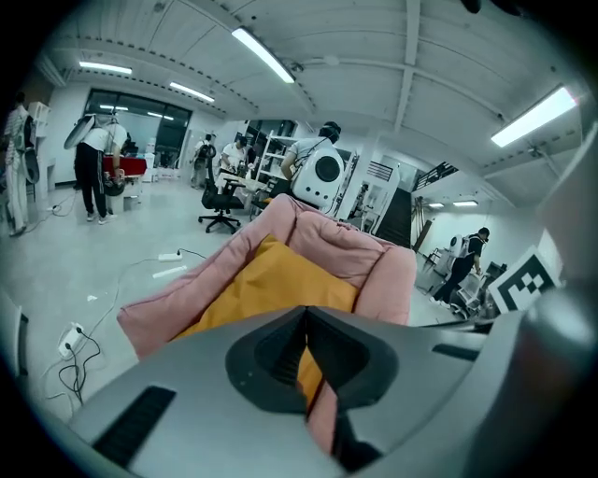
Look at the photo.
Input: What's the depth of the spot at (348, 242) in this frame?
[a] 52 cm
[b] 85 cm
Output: a
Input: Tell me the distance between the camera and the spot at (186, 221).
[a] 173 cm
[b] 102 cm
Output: a
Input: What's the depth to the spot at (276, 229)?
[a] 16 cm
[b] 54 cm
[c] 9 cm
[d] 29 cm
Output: b
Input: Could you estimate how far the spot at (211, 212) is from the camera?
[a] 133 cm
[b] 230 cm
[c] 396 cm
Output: b
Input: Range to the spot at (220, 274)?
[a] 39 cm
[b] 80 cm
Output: a
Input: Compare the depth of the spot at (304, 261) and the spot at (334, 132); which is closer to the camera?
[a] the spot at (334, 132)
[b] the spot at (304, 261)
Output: b
